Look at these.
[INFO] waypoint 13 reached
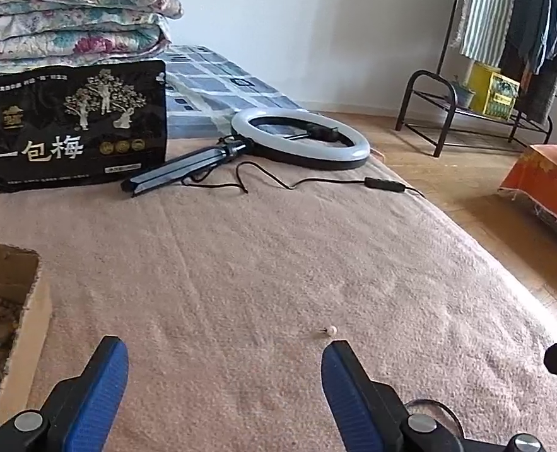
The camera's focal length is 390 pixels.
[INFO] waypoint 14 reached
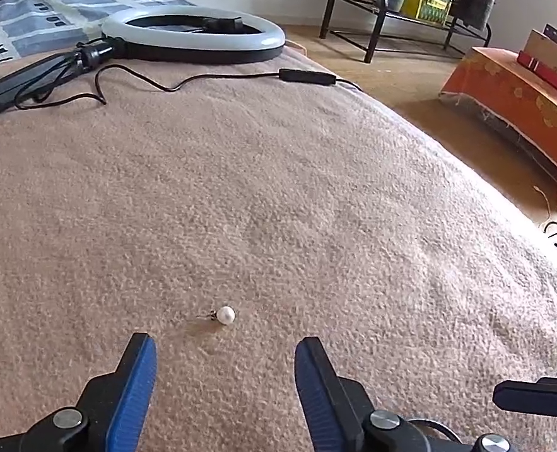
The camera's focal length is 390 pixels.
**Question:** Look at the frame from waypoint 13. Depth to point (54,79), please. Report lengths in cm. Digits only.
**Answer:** 36.9

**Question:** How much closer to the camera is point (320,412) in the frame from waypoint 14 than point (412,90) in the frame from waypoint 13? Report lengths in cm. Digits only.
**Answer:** 184.6

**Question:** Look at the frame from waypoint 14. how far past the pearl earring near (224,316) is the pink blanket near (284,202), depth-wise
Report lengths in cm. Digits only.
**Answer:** 7.9

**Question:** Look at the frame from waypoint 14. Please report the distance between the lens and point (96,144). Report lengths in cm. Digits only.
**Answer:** 26.6

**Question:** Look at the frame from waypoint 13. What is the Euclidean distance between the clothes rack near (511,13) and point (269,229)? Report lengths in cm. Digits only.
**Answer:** 223.3

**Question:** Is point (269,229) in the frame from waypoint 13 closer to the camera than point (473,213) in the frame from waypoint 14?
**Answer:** No

